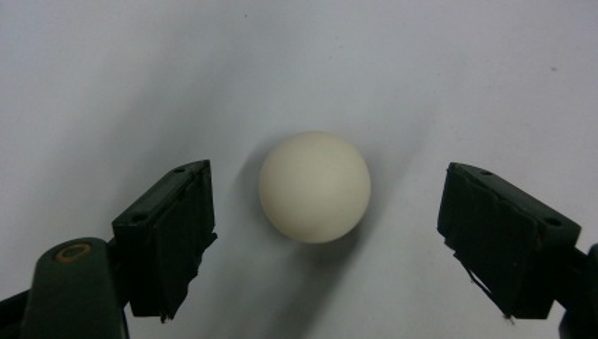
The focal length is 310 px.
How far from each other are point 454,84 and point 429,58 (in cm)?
1.6

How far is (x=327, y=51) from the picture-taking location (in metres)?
0.13

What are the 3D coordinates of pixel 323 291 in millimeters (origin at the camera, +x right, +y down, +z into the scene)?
(10, 51, 129)

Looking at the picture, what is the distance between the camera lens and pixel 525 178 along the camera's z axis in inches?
5.24

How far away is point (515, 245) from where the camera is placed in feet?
0.22

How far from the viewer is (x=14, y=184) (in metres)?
0.12

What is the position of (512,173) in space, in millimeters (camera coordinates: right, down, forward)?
(93, 1, 133)

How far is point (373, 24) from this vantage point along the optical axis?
13.3cm

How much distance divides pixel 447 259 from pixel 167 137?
130mm

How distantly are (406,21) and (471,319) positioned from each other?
0.13 metres

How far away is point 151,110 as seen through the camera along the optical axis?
12.8cm

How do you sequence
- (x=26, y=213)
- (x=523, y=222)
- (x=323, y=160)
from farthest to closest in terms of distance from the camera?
1. (x=26, y=213)
2. (x=323, y=160)
3. (x=523, y=222)

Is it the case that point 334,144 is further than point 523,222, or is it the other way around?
point 334,144

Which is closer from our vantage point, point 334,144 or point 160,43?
point 334,144

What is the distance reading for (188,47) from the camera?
0.426 feet

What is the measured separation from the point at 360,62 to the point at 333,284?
0.10 meters

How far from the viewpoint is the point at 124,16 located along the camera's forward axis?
0.13m

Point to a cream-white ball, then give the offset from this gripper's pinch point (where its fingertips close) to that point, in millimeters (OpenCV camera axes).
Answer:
(315, 188), offset (-5, -2, -21)
